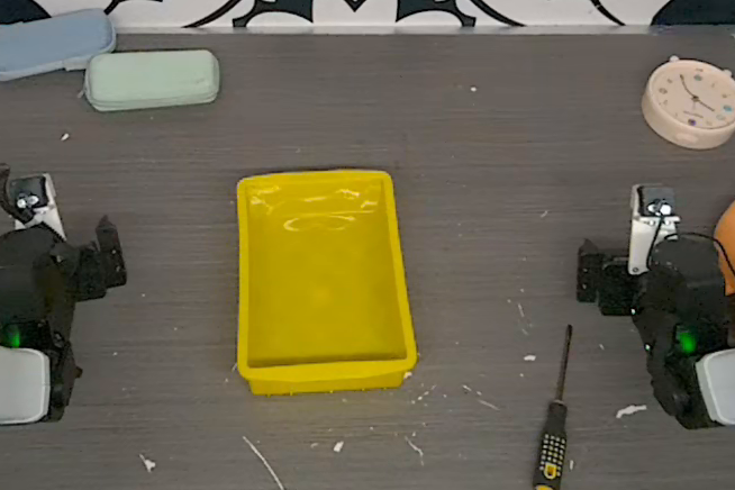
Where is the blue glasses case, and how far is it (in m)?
(8, 52), 1.181 m
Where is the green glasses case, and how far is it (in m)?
(163, 75), 1.145 m
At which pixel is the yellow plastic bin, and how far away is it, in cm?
(325, 305), 97.2 cm
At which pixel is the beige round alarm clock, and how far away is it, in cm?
(691, 103), 112.2 cm
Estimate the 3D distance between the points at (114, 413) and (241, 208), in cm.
25.1
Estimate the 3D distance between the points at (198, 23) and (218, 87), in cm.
17.2
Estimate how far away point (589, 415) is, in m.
0.879
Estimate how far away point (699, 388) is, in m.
0.701
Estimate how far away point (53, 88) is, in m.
1.167
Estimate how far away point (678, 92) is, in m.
1.137
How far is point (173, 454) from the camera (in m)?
0.860
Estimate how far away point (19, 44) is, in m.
1.191
